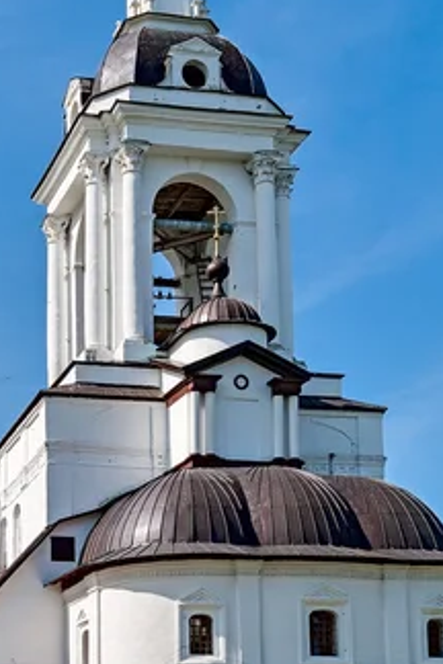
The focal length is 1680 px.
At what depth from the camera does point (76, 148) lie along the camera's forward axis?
44731mm

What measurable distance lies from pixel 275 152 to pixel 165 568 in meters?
13.7

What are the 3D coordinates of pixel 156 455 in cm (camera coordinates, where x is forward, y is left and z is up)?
(4052, 156, -299)

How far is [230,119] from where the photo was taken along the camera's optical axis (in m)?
43.8

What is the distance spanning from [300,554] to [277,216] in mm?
12173

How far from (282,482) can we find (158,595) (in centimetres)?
376

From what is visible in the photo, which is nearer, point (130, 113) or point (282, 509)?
point (282, 509)

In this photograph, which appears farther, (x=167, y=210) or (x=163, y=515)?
(x=167, y=210)

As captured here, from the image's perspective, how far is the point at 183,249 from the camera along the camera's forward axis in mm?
46459

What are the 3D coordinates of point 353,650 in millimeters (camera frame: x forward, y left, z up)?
(35030, -2753, -6636)

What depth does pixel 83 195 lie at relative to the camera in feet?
150

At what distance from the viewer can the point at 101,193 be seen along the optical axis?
43.5m

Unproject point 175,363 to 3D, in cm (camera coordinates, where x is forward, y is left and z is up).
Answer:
(4041, 111, -76)

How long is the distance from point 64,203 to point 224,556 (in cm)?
1537

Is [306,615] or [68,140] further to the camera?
[68,140]

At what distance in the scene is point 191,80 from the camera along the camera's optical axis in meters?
44.9

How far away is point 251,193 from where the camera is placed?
4420cm

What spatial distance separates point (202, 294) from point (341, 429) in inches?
231

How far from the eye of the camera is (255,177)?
145 ft

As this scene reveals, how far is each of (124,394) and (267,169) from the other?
7.66 m

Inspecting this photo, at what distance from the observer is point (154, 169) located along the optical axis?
43.6 m
